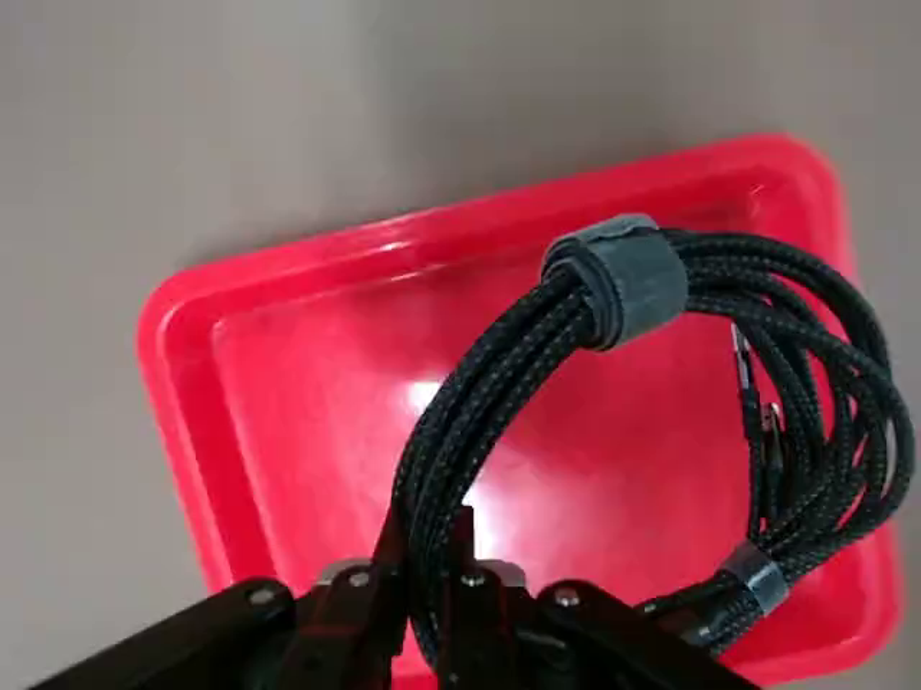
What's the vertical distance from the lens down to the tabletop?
27.1 centimetres
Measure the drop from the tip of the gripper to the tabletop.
12.2 centimetres
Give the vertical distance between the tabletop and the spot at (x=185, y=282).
2.8 centimetres
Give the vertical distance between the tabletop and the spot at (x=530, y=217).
3.5 centimetres
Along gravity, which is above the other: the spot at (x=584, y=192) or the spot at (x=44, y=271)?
The spot at (x=584, y=192)
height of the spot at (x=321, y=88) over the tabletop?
0.0 centimetres
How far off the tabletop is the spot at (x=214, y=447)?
1.5 centimetres
